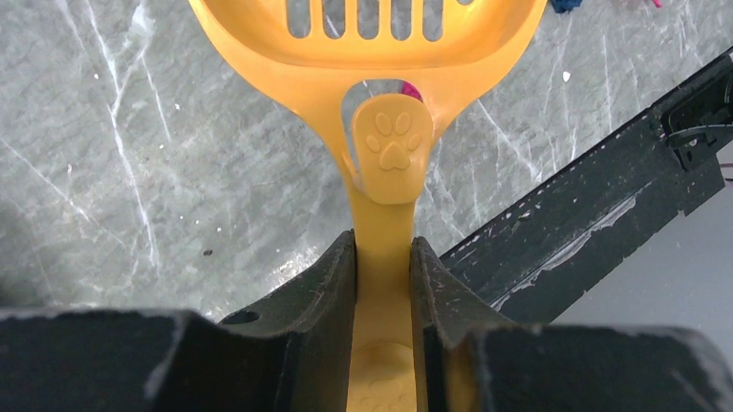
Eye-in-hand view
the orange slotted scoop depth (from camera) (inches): 5
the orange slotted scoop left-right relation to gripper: left
